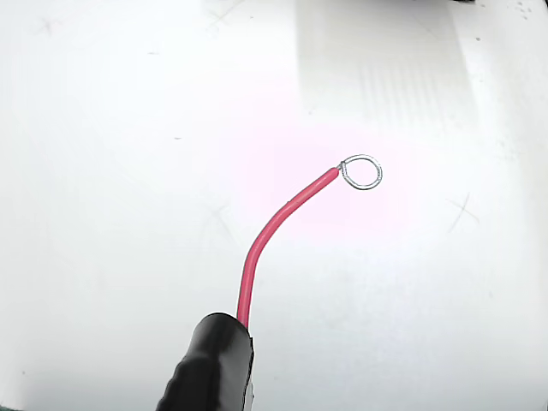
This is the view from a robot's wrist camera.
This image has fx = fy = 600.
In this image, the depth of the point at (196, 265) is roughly 24.3 centimetres.
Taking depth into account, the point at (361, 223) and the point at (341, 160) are 3.2 centimetres apart.
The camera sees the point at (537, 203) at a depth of 25.9 centimetres.
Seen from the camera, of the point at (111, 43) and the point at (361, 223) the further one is the point at (111, 43).
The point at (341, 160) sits 26.7 centimetres from the camera.
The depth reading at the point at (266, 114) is 27.7 centimetres.
